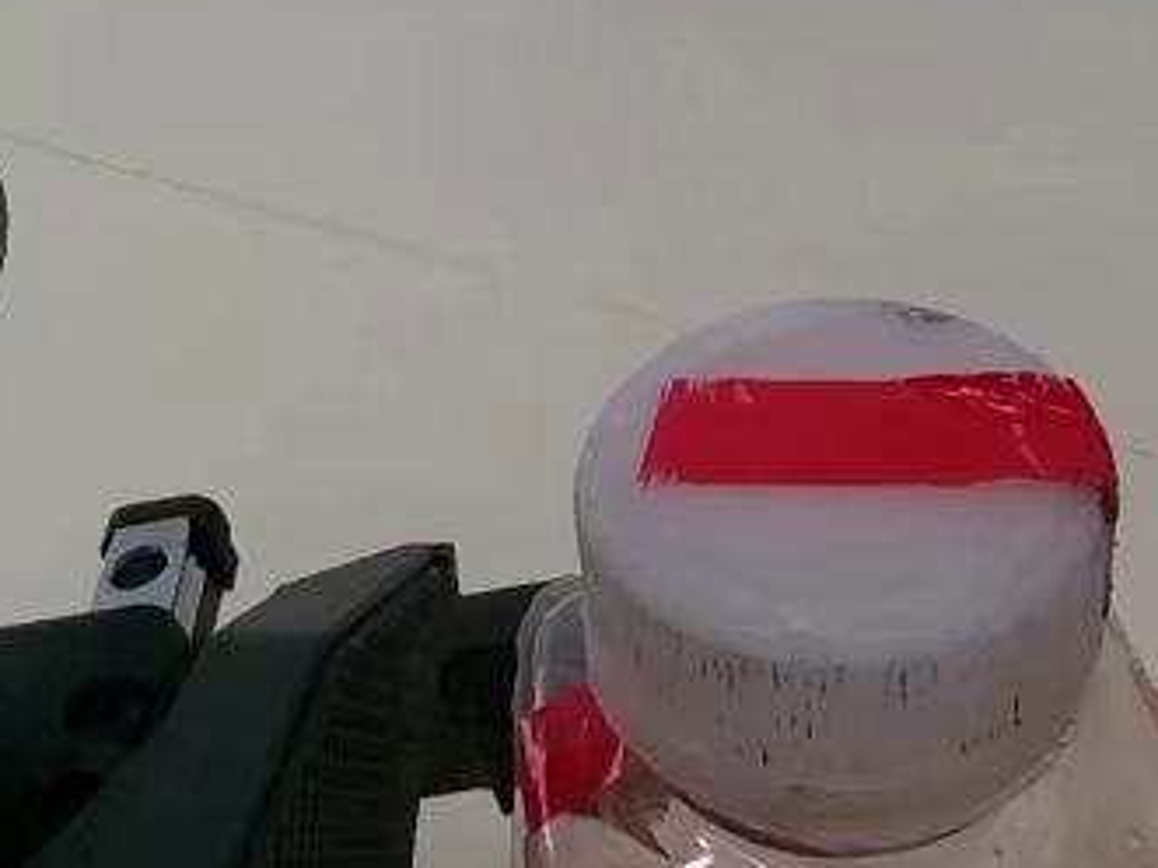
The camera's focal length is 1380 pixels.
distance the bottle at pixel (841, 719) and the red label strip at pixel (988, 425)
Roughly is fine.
My estimate is 0.02 m.
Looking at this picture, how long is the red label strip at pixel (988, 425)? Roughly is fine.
Roughly 0.03 m at its longest.
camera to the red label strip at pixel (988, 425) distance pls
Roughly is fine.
About 0.10 m from the camera.
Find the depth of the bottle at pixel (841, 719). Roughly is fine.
Depth: 0.09 m.
